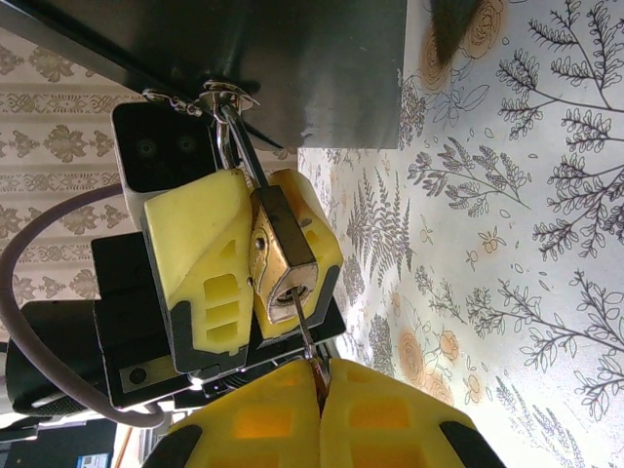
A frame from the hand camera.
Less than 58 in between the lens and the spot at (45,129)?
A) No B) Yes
B
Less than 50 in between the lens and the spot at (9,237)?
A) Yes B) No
A
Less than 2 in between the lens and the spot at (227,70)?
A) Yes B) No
B
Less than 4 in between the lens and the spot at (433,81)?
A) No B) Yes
A
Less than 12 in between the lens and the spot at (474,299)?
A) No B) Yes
B
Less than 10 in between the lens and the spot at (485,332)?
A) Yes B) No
A
